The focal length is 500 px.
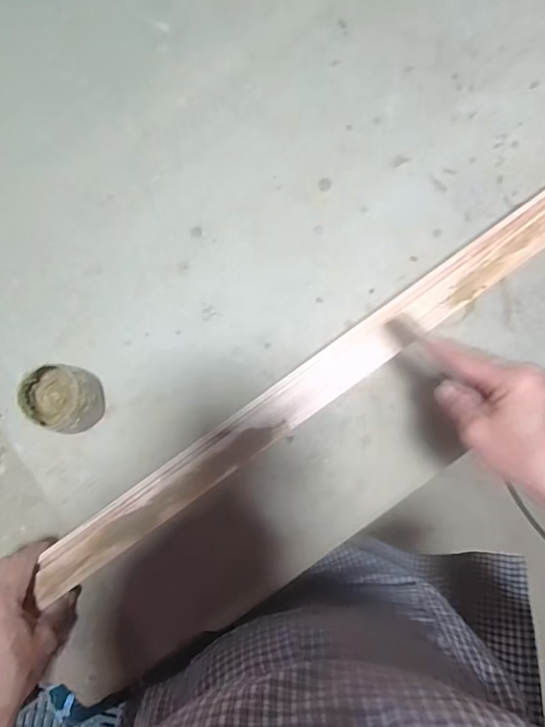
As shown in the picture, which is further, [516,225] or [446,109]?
[446,109]

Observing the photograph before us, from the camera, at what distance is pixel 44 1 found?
0.568 metres

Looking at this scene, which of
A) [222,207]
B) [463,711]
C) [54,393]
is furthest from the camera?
[222,207]

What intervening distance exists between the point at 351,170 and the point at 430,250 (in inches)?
4.50

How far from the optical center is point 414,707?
9.87 inches

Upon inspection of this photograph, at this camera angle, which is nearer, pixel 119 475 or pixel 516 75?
pixel 119 475

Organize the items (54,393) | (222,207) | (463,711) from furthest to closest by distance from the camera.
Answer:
(222,207), (54,393), (463,711)

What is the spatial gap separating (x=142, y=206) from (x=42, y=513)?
0.332 m

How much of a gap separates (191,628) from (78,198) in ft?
1.482

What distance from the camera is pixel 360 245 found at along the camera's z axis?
1.737 ft

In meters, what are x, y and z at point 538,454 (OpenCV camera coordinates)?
(0.165, 0.060, 0.336)

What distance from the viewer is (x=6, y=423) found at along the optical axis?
476 mm

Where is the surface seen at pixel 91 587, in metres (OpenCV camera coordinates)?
(-0.178, 0.220, 0.450)

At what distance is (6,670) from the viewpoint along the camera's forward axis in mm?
327

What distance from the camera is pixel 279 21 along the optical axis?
564mm

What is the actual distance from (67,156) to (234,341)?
26.8 centimetres

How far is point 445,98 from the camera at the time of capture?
55.9 centimetres

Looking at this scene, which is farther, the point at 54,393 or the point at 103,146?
the point at 103,146

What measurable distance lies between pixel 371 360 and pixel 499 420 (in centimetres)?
12.7

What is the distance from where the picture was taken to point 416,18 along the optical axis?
0.574m

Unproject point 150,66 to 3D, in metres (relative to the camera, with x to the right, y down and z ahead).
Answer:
(-0.136, -0.314, 0.551)

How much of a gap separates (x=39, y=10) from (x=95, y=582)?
0.622 meters

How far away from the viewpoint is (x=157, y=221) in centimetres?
52.2
